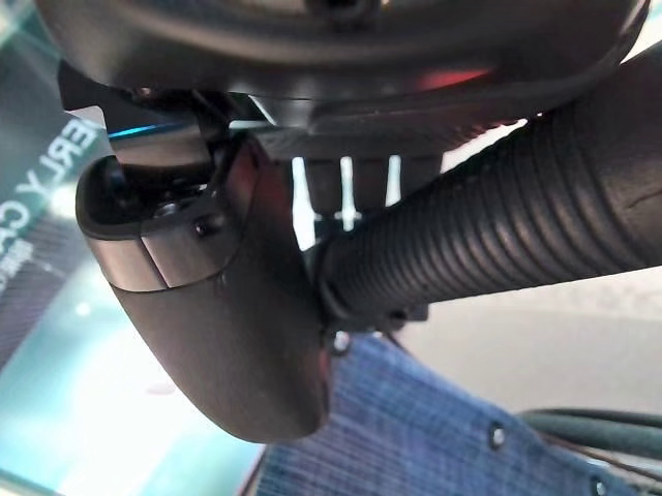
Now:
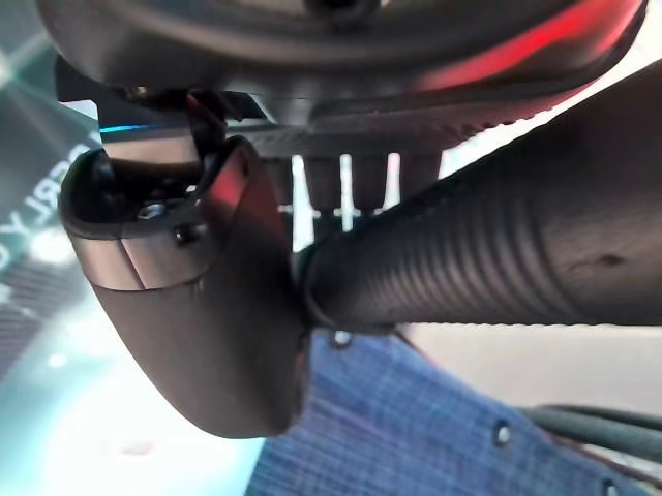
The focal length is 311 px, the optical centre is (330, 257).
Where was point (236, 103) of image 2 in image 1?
on the gripper
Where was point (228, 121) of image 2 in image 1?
on the gripper
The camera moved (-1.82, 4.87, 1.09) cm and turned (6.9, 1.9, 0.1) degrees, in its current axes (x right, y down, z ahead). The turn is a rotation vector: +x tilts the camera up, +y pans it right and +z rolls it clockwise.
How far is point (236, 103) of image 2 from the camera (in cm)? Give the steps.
Match in image 1: it moves with the camera, so can't triangulate
Depth ~ 6.2 cm
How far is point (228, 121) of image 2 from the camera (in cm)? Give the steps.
Match in image 1: it moves with the camera, so can't triangulate
Depth ~ 6.7 cm
